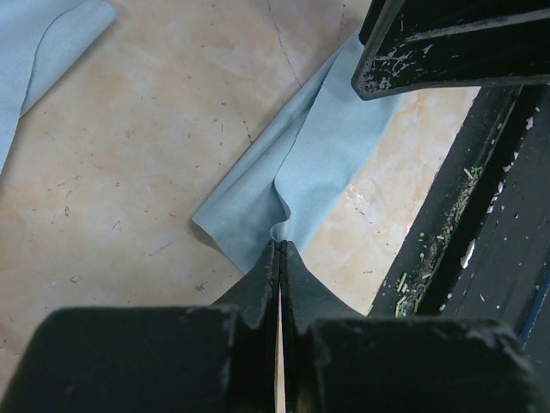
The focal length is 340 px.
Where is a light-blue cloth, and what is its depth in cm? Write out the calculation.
Pixel: (284, 187)
Edges: (268, 126), (344, 189)
Apparent span = sqrt((344 - 268)^2 + (189 - 126)^2) = 99 px
Physical span ≈ 4.9 cm
Depth = focal length * physical span / apparent span = 340 * 4.9 / 99 = 16.8 cm
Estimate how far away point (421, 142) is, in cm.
19.0
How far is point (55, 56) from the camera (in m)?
0.13
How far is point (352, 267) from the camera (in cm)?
17.8
